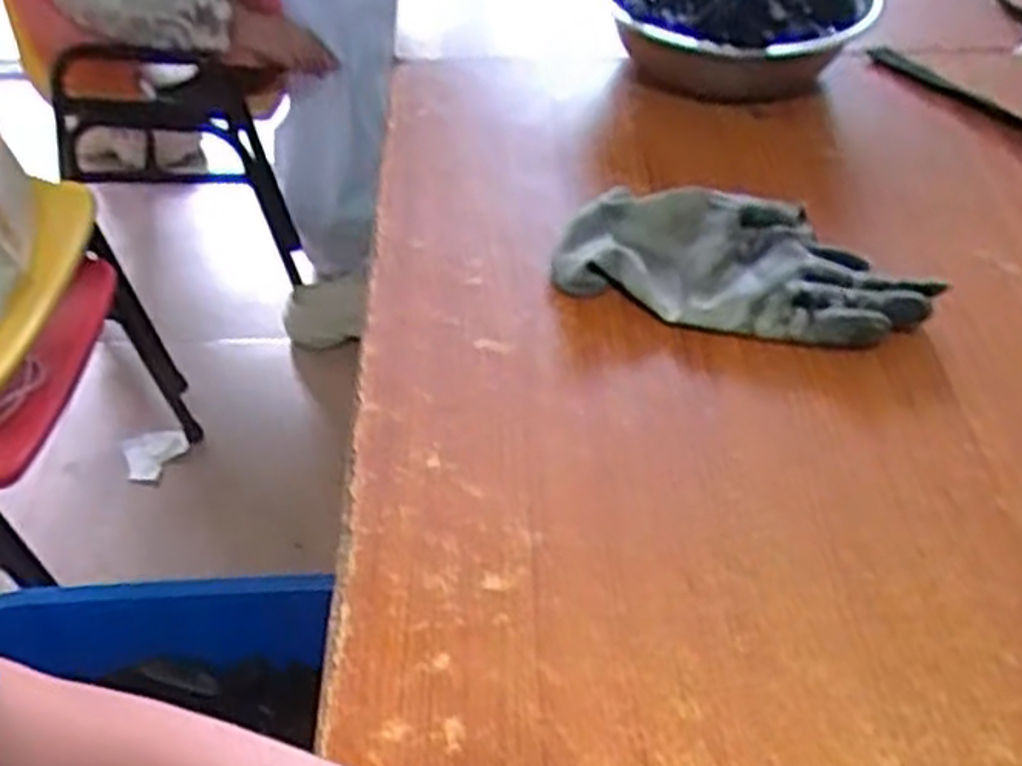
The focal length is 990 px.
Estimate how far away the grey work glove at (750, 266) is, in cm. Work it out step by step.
Opposite edges: (560, 236), (939, 296)
Physical size ≈ 22.3 cm
Size in the image = sqrt((939 - 560)^2 + (296 - 236)^2) = 384 px
Depth = focal length * physical size / size in the image = 990 * 22.3 / 384 = 57.5 cm
